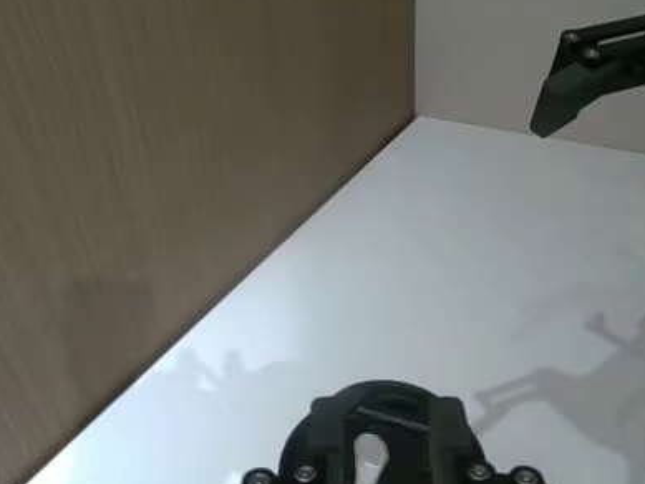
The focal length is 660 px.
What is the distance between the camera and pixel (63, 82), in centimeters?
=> 36.0cm
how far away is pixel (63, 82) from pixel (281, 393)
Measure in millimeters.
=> 234mm
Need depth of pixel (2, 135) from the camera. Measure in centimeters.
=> 33.5cm
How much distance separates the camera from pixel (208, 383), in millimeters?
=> 459mm
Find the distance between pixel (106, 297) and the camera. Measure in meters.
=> 0.428m
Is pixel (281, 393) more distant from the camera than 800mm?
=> No
